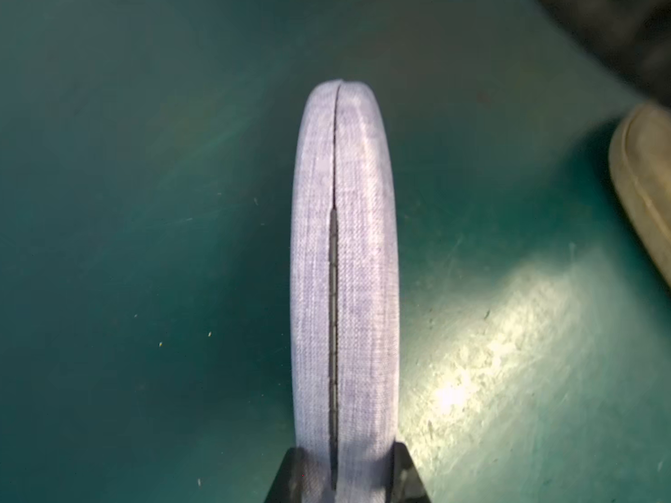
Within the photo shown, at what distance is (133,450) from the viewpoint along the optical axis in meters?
0.149

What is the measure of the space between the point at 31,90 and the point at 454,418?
9.94 inches

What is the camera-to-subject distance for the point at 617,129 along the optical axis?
145mm

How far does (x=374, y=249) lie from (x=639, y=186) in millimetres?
141

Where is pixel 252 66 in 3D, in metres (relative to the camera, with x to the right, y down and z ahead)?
(-0.040, -0.083, 0.149)

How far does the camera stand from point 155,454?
0.148 m

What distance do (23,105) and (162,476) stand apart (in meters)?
0.180

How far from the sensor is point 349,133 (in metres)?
0.081

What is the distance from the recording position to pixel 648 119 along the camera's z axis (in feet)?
0.432

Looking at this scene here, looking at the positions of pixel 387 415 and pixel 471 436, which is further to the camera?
pixel 471 436

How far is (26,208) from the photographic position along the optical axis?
0.490 feet

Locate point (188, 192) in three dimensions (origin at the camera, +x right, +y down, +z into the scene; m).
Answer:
(-0.070, -0.026, 0.149)

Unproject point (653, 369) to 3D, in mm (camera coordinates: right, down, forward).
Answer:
(162, 56, 147)

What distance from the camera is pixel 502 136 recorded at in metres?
0.148

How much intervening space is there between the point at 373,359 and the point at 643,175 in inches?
5.84

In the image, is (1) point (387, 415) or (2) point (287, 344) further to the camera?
(2) point (287, 344)

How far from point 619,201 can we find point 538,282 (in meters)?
0.056

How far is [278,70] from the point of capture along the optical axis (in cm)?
14.8

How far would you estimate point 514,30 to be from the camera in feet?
0.486

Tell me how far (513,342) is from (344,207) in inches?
4.90

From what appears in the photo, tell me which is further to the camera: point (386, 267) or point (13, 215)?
point (13, 215)
